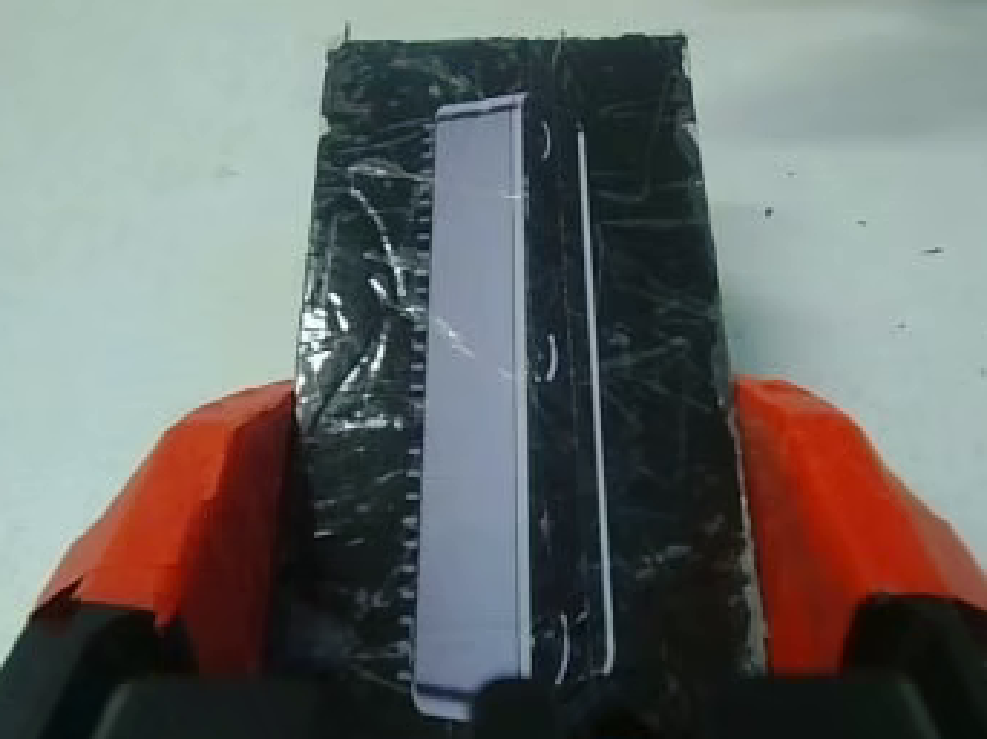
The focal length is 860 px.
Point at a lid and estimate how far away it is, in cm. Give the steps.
Pixel: (513, 381)
Edges: (297, 385), (728, 379)
Size in the image = √((728 − 297)² + (385 − 379)²) = 431 px
Physical size ≈ 5.9 cm
Depth = focal length × physical size / size in the image = 860 × 5.9 / 431 = 11.8 cm
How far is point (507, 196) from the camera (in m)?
0.130
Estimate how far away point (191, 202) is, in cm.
17.2
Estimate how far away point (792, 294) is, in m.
0.158
